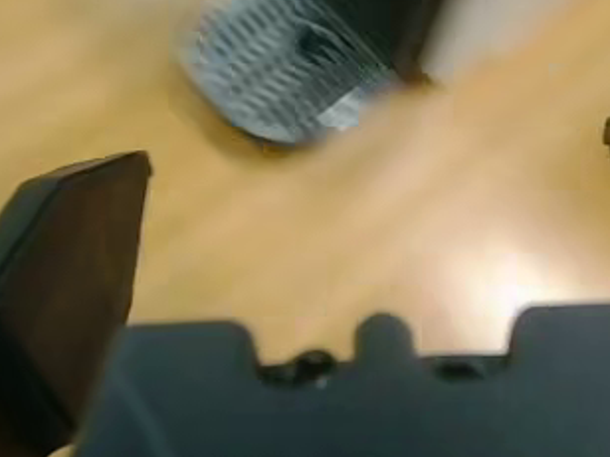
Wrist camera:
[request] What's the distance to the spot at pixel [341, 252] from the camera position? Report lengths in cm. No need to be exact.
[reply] approx. 27 centimetres
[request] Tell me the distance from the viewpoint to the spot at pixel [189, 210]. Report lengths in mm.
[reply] approx. 274 millimetres
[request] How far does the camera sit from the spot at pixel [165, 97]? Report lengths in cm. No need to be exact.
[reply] approx. 29 centimetres
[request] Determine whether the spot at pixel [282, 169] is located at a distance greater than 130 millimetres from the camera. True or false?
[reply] true
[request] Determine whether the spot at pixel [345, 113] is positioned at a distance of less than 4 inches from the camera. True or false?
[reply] false
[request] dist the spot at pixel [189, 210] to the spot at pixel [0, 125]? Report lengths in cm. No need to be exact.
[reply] approx. 9 centimetres
